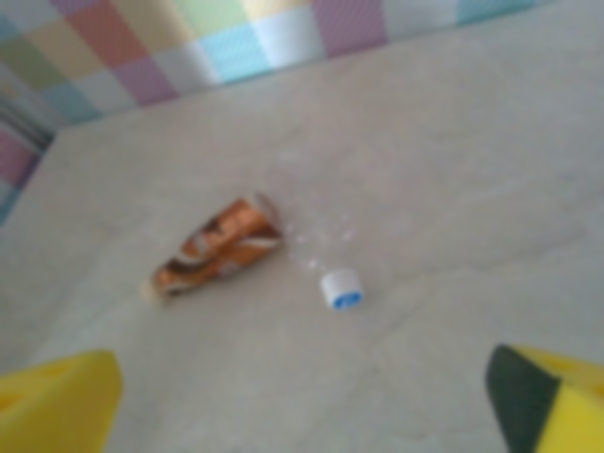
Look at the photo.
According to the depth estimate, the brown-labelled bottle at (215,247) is 0.352 m from the camera.
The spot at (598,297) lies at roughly 0.267 m from the camera.
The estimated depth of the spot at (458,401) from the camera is 0.265 m.
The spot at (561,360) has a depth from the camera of 0.081 m.
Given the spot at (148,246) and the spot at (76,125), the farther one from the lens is the spot at (76,125).
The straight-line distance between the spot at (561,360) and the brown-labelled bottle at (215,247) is 0.303 m.
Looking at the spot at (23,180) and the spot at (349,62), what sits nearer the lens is the spot at (349,62).
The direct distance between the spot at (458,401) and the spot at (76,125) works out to 0.771 m.
